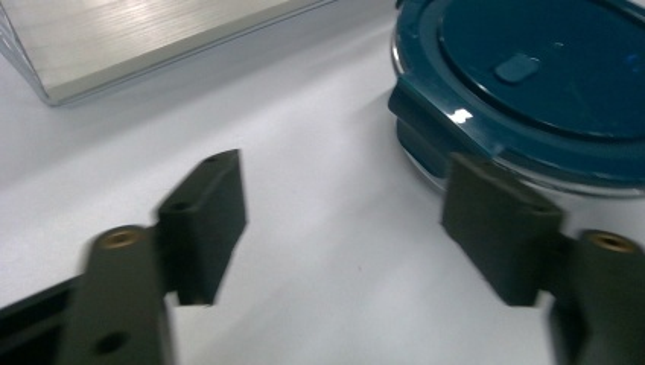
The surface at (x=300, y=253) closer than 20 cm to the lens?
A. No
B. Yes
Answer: B.
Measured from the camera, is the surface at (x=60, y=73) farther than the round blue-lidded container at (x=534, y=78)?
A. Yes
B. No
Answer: A.
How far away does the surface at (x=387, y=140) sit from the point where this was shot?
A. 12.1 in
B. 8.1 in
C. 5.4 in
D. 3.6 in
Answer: B.
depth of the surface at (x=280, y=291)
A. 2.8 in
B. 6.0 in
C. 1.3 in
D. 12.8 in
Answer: B.
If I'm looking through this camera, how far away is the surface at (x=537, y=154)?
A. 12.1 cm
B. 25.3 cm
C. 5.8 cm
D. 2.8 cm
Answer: A.
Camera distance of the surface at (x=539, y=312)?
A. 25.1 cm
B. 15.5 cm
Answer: B.
